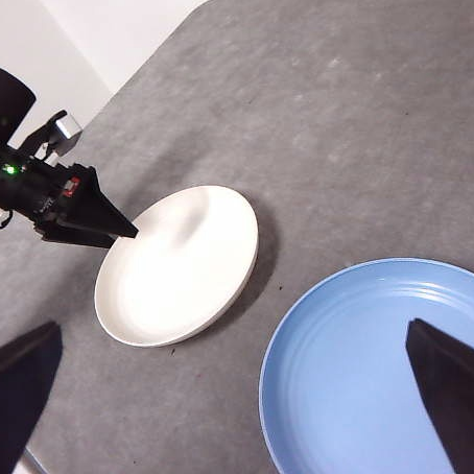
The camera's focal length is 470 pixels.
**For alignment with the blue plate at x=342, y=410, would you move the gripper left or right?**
Right.

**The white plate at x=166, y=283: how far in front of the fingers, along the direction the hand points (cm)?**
34.6 centimetres.

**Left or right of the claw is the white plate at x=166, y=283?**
Left.

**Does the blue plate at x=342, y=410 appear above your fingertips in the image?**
No.

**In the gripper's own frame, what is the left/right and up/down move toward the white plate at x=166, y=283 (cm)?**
7.3 centimetres to the left, then 17.4 centimetres down.

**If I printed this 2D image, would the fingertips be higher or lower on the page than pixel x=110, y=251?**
Lower.

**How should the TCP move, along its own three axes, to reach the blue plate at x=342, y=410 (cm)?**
7.9 centimetres to the right, then 18.3 centimetres down, then 16.9 centimetres forward.

